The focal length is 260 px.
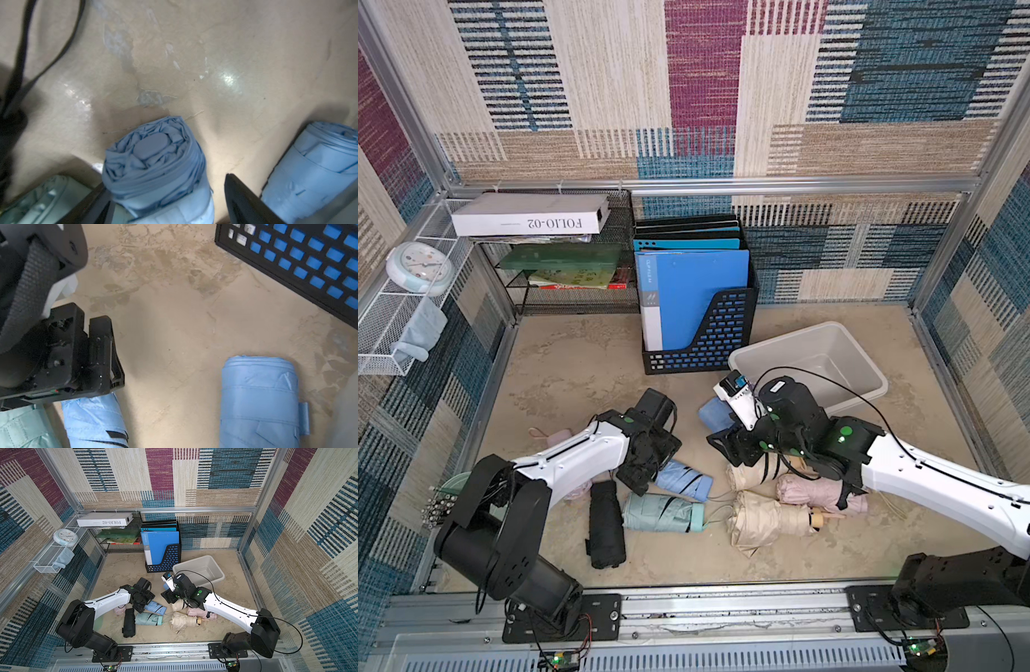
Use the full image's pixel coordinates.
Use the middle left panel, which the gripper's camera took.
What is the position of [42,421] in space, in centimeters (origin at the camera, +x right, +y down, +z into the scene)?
(-15.0, 8.7, 26.0)

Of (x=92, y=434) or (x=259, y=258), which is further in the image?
(x=259, y=258)

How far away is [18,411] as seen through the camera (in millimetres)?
256

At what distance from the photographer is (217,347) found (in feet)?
1.08

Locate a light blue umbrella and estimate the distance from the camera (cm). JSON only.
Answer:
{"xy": [97, 441], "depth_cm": 24.5}

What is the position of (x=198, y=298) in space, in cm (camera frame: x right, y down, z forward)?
(2.3, -4.7, 36.3)

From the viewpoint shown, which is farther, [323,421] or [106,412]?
[323,421]

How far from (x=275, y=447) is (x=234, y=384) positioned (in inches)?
2.49

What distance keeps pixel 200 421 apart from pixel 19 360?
200 millimetres

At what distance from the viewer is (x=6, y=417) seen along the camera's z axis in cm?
25.2

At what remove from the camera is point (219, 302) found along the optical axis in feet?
1.18

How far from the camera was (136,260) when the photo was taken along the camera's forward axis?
395 millimetres

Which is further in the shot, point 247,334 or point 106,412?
point 247,334

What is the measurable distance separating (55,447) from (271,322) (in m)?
0.29

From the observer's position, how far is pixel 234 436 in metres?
0.25

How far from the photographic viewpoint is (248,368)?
0.898 feet

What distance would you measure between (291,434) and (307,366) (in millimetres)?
98

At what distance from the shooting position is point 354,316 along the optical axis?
0.33m
